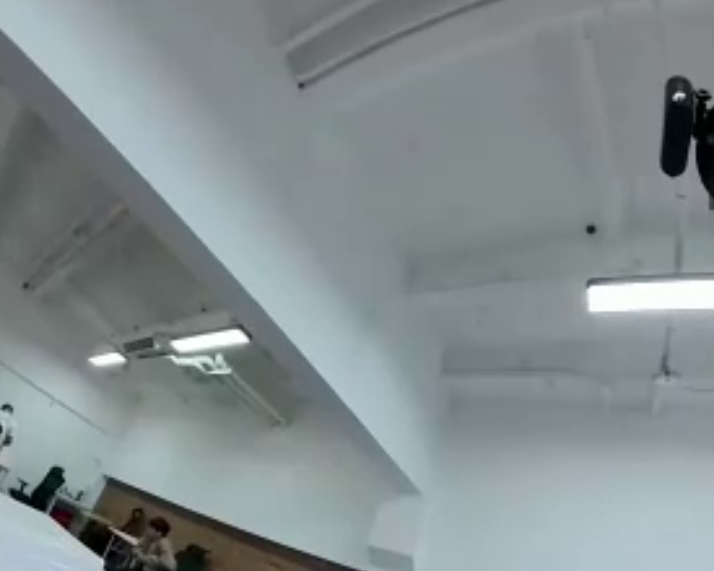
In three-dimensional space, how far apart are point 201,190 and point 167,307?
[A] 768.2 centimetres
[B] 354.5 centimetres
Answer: B
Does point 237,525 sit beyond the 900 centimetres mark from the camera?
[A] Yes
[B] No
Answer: B
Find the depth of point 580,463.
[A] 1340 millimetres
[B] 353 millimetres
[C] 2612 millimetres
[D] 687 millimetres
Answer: C
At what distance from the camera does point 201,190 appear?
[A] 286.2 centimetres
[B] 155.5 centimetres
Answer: B
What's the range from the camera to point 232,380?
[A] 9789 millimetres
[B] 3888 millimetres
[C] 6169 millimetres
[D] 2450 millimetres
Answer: B
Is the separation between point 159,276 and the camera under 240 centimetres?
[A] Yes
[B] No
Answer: B
